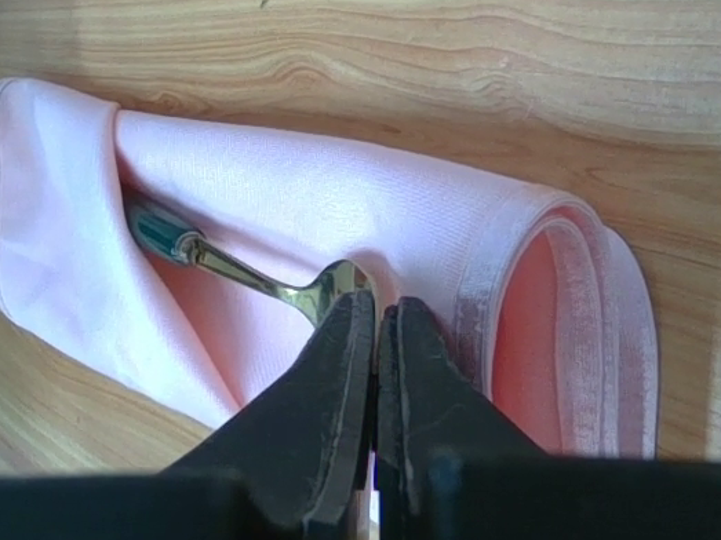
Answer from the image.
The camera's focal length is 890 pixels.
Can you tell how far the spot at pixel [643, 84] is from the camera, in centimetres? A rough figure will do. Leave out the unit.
15

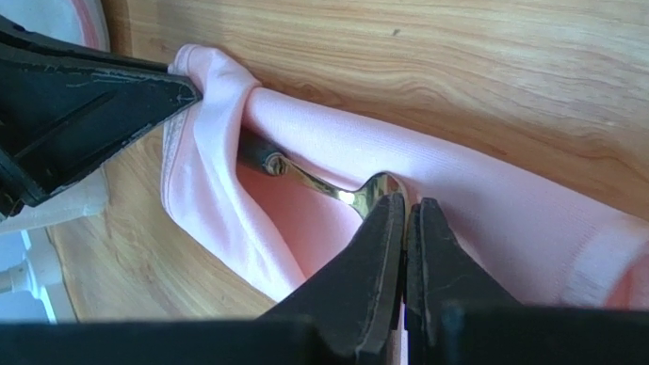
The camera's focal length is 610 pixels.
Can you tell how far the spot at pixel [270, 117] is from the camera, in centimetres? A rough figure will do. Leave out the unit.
24

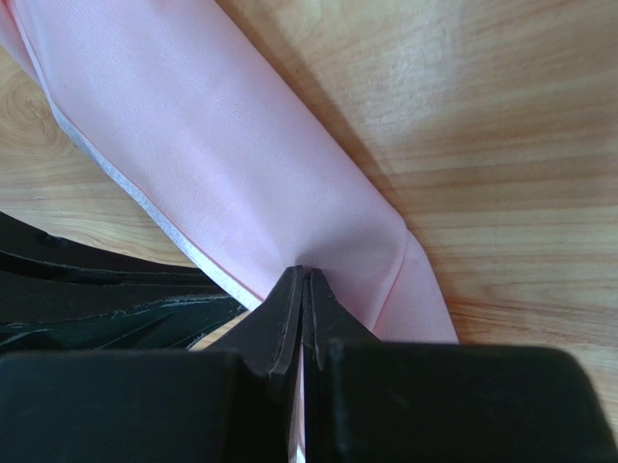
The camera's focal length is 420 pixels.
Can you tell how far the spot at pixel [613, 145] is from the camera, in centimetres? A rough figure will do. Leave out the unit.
9

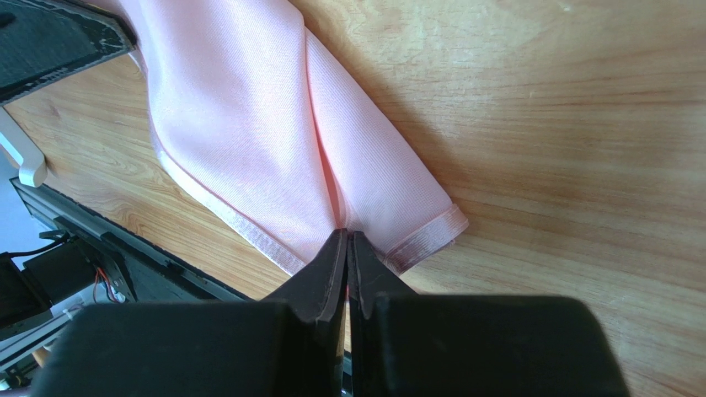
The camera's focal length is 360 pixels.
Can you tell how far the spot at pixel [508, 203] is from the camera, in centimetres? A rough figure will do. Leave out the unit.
11

